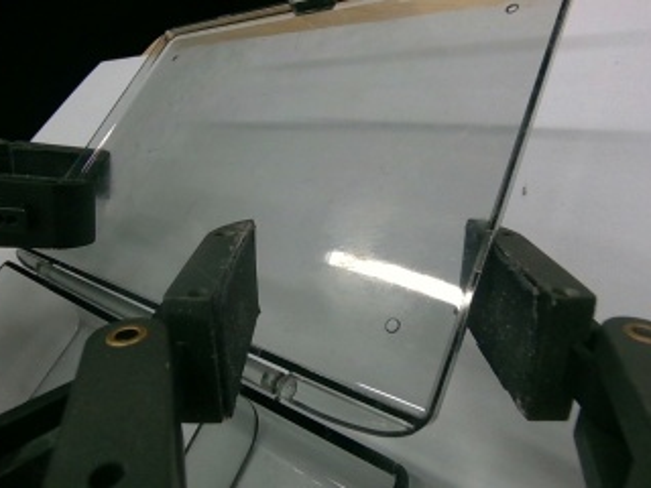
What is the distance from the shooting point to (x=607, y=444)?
62 millimetres

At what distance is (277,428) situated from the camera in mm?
130

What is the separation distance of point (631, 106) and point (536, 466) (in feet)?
0.392

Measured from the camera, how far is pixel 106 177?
20.5 cm

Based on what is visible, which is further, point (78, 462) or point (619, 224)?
point (619, 224)

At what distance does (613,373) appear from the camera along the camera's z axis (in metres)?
0.061

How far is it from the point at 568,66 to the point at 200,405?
0.177 meters

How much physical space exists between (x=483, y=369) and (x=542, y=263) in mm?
50

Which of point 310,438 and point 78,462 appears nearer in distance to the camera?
point 78,462

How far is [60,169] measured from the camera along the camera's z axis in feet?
0.652

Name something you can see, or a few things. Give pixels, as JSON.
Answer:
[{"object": "panel", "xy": [332, 173]}]

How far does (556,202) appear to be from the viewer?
0.136 meters

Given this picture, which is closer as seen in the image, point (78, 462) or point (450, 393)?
point (78, 462)

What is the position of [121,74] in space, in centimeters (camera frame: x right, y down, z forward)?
(-18.4, -15.3, 40.0)

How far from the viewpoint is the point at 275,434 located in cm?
13.0

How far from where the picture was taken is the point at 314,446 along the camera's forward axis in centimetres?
12.3

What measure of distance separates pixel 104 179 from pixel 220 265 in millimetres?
154

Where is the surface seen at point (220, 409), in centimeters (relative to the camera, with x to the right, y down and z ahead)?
(-1.7, 2.7, 7.3)
